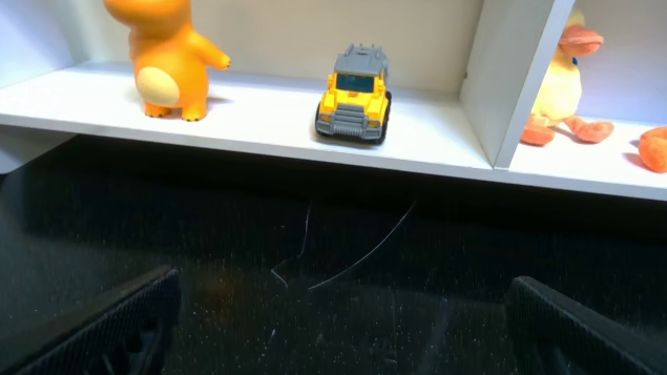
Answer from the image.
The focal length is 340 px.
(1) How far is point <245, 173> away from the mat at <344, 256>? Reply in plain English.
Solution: The distance from point <245, 173> to the mat at <344, 256> is 184 mm.
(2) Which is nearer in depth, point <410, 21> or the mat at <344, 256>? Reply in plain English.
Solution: Of point <410, 21> and the mat at <344, 256>, the camera is closer to the mat at <344, 256>.
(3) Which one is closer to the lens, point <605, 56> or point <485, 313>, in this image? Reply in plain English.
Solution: Comparing point <605, 56> and point <485, 313>, the smaller distance from the camera belongs to point <485, 313>.
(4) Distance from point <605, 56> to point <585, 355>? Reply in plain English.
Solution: As the crow flies, point <585, 355> to point <605, 56> is 421 mm.
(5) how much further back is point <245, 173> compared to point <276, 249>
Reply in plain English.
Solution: The difference in camera distance, point <245, 173> minus point <276, 249>, is 109 mm.
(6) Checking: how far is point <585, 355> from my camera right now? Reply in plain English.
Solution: Point <585, 355> lies at roughly 69 mm from the camera.
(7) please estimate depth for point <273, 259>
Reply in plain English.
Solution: Point <273, 259> is at a depth of 310 mm.
